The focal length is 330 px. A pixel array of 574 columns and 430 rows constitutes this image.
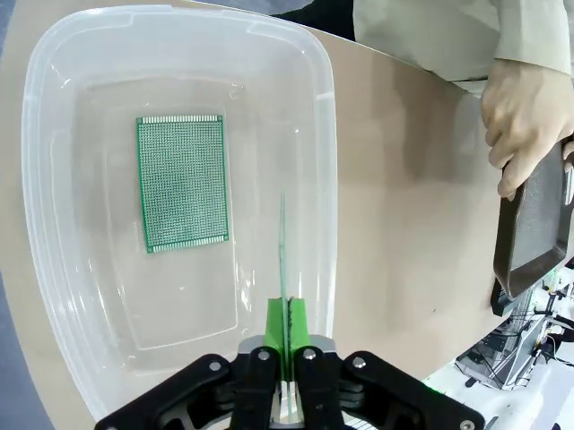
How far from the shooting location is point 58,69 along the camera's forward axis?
158 millimetres

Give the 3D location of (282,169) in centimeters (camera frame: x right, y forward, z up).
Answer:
(-0.5, 32.8, 5.0)

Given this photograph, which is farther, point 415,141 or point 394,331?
point 394,331

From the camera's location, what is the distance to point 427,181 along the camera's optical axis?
0.463 metres

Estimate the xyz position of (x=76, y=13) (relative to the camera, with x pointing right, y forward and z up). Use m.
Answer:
(-0.127, 0.135, 0.123)

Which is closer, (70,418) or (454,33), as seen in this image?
(70,418)

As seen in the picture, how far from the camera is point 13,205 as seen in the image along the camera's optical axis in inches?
7.99

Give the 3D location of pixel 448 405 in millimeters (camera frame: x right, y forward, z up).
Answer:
(49, 79, -57)

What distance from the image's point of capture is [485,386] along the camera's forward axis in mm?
753

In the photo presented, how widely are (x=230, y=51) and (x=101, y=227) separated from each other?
184 millimetres

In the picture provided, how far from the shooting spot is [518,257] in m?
0.330

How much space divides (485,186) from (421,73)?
30.3cm

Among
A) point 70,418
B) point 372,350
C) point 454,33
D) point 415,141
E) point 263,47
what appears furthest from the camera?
point 372,350

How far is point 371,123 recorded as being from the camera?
0.384m

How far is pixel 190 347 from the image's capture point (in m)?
0.313

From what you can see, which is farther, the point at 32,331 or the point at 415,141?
the point at 415,141

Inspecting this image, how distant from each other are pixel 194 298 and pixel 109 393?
145 millimetres

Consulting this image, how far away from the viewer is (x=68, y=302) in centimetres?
23.9

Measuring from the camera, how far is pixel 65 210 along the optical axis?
22.9cm

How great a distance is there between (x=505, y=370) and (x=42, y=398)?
216.1cm

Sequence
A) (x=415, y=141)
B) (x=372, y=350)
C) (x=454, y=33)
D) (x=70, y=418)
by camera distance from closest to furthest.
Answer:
(x=70, y=418)
(x=454, y=33)
(x=415, y=141)
(x=372, y=350)

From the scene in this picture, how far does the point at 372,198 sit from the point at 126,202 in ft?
0.954

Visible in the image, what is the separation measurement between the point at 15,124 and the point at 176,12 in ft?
0.544
